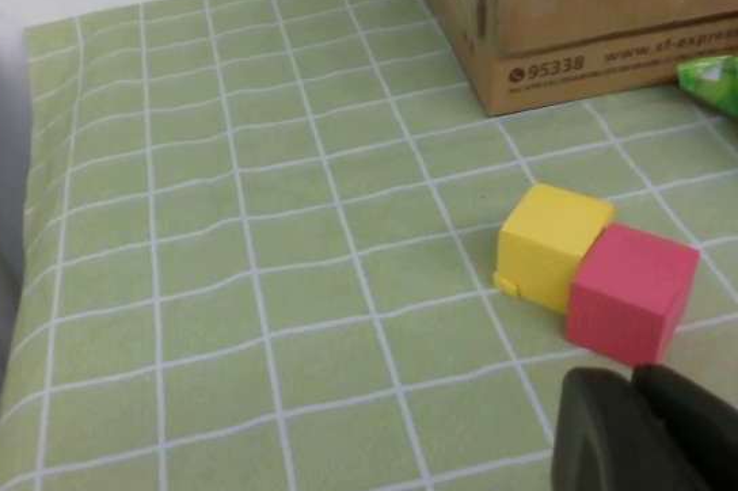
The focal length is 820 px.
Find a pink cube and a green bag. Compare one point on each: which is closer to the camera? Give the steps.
Pink cube: at (634, 277), depth: about 31.8 cm
Green bag: at (708, 79), depth: about 42.1 cm
Compare the depths: 31.8 < 42.1
Closer to the camera: pink cube
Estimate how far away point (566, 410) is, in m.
0.110
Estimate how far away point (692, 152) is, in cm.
42.4
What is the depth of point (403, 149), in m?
0.461
